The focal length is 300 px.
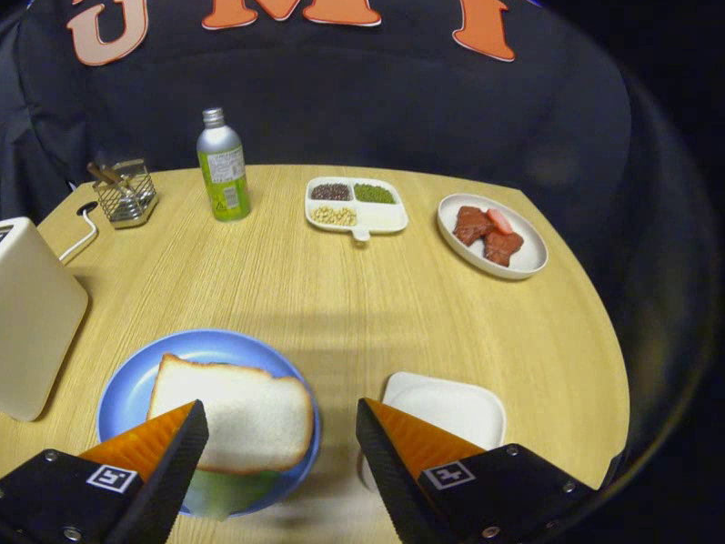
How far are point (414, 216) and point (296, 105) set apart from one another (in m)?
0.382

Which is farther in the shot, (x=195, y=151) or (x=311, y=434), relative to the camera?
(x=195, y=151)

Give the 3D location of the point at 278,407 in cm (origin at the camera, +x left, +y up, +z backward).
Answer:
(6.2, -12.7, -21.2)

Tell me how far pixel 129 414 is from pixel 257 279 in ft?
0.765

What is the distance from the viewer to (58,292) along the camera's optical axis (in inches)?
7.57

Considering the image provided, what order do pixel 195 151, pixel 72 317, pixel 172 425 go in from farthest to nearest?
pixel 195 151 → pixel 72 317 → pixel 172 425

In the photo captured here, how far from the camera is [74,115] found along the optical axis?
17.10 inches

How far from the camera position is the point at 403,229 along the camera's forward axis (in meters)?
0.468

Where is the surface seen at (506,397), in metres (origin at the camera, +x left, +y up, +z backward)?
(-0.171, -0.150, -0.277)

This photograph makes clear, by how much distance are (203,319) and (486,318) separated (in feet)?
1.126

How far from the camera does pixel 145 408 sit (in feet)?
0.623

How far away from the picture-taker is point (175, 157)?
624 mm

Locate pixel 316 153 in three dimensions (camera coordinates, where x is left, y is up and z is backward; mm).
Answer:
(94, 324, -653)

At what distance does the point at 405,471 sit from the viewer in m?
0.079

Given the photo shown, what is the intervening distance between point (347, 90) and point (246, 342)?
1.970 feet

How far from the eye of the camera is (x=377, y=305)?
348 mm

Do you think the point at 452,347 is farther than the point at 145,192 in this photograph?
No

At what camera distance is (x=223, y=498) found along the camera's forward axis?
0.147 meters

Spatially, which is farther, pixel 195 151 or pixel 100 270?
pixel 195 151

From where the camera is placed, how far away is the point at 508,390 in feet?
0.932

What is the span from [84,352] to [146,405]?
0.130 meters

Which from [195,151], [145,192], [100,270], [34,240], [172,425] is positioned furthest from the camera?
[195,151]

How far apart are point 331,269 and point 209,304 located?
160 millimetres
